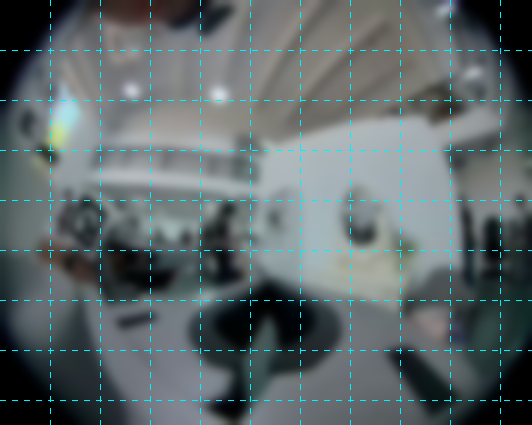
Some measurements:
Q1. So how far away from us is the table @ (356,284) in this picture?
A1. 0.70 m

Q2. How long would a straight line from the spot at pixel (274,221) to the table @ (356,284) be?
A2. 1.89 m

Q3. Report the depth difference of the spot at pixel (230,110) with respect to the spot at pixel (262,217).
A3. 1.02 m

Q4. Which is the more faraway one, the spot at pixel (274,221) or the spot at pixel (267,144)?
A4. the spot at pixel (267,144)

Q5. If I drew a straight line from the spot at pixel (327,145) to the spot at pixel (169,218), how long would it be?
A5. 6.99 m

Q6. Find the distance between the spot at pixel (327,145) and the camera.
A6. 1.60 m

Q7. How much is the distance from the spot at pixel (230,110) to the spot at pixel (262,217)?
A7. 4.63 m

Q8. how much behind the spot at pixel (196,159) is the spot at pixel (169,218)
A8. 1.78 m

